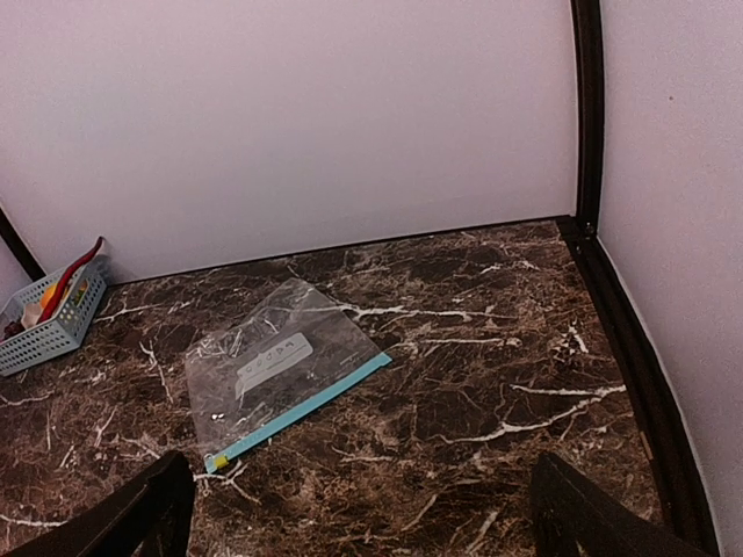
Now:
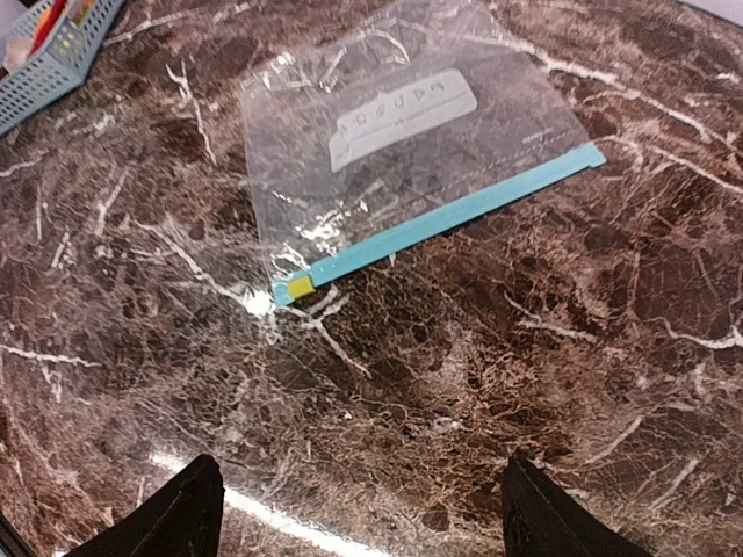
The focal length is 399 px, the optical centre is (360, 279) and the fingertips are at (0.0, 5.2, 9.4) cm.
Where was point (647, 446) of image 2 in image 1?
[447, 511]
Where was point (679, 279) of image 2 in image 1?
[448, 409]
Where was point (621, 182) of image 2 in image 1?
[402, 368]
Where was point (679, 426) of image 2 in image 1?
[470, 493]
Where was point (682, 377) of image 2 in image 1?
[462, 464]
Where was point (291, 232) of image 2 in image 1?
[216, 436]
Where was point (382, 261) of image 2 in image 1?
[264, 443]
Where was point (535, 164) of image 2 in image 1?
[347, 374]
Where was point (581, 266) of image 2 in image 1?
[377, 421]
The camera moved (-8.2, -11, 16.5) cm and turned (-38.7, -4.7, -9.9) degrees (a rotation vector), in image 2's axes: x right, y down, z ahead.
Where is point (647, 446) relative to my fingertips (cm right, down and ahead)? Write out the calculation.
Match in image 1: (447, 511)
Lens distortion: large, but it has little effect on this depth
Corrected for the turn = (447, 511) rotated by (38.7, 4.7, 9.9) degrees = (454, 234)
Parallax in y = 234 − 446 = -212 px
Pixels from centre = 234 − 279 = -45 px
Depth = (focal length × move down − pixels from centre × move ahead) / parallax = (399 × (-11) − (-45) × 16.5) / (-212) = (-4389 − (-742.5)) / (-212) = -3646.5 / (-212) = 17.2 cm
Right of the camera ≈ 16.3 cm
Down from the camera ≈ 9.5 cm
From the fingertips = (right, down, depth) − fingertips = (16.3, 9.5, 17.2) − (0.0, 5.2, 9.4) = (16.3, 4.3, 7.8) cm
Between the fingers? no
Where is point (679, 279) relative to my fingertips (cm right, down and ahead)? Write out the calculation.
Match in image 1: (448, 409)
Lens distortion: too large to triangulate
Depth by eye ≈ 19.0 cm
Right of the camera ≈ 19.6 cm
Down from the camera ≈ 0.0 cm
From the fingertips = (right, down, depth) − fingertips = (19.6, 0.0, 19.0) − (0.0, 5.2, 9.4) = (19.6, -5.2, 9.6) cm
Between the fingers? no
